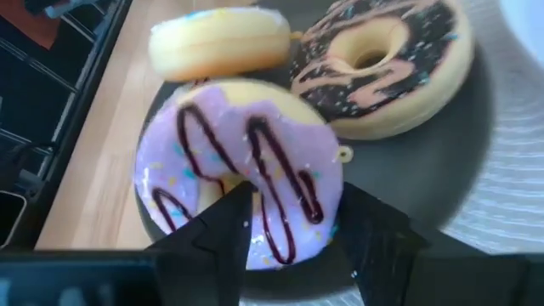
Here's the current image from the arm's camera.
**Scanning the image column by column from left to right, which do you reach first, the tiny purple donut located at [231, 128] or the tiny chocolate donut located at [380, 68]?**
the tiny purple donut

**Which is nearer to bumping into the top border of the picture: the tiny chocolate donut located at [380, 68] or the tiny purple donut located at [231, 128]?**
the tiny chocolate donut

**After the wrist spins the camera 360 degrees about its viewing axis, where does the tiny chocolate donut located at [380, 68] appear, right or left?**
right

